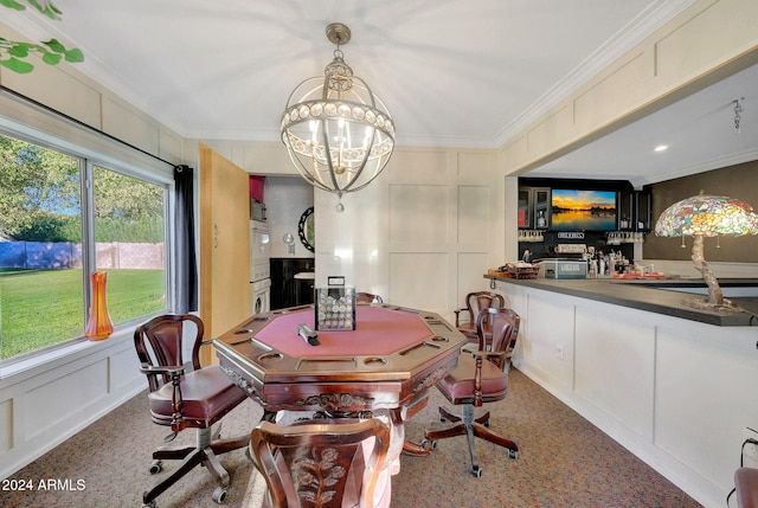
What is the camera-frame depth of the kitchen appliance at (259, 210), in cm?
432.8
